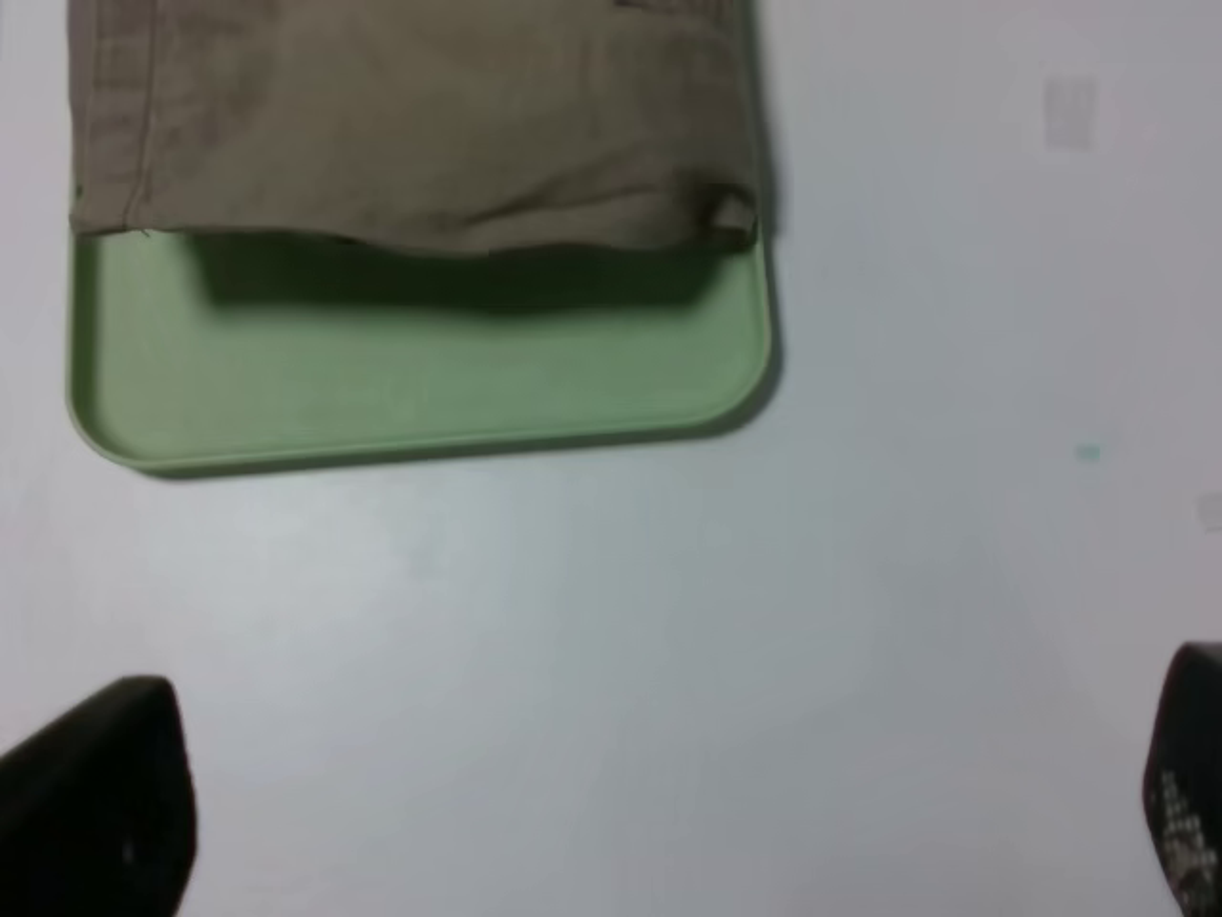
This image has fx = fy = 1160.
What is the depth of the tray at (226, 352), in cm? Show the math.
Real size ≈ 25.9 cm
Opposite edges: (71, 353), (768, 363)
Size in pixels = sqrt((768 - 71)^2 + (363 - 353)^2) = 697 px
Distance = focal length * real size / size in pixels = 1160 * 25.9 / 697 = 43.1 cm
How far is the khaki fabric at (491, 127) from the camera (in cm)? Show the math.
Real size ≈ 23.3 cm
Opposite edges: (75, 127), (751, 127)
Size in pixels = 751 - 75 = 676 px
Distance = focal length * real size / size in pixels = 1160 * 23.3 / 676 = 40.0 cm
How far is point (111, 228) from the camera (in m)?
0.39
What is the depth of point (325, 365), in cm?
43.5
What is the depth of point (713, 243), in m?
0.42
